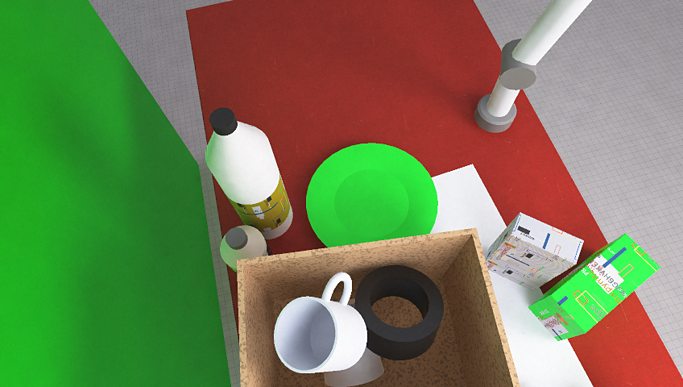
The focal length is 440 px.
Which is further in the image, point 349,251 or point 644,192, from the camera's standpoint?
point 644,192

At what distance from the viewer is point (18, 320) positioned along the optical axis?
1.652 ft

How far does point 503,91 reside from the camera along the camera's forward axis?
77.9 centimetres

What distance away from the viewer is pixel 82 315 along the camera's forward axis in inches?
24.92

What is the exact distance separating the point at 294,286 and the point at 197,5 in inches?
68.36

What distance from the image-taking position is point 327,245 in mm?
763

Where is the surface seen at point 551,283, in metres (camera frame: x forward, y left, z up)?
(0.740, -0.351, -0.150)

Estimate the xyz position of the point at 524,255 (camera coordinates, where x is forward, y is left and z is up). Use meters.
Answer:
(0.644, -0.266, -0.091)

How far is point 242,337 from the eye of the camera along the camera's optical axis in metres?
0.506

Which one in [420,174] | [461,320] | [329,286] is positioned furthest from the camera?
[420,174]

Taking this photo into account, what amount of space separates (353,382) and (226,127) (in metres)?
0.367

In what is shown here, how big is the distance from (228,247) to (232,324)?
0.819 meters

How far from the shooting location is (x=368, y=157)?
33.07 inches

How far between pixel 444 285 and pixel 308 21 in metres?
0.655

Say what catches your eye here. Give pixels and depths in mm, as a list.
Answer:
- mug (316,331): 565 mm
- bottle (248,173): 576 mm
- box (594,288): 642 mm

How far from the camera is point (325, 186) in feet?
2.680

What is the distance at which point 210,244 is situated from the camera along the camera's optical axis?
4.927ft

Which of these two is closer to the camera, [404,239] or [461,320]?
[404,239]
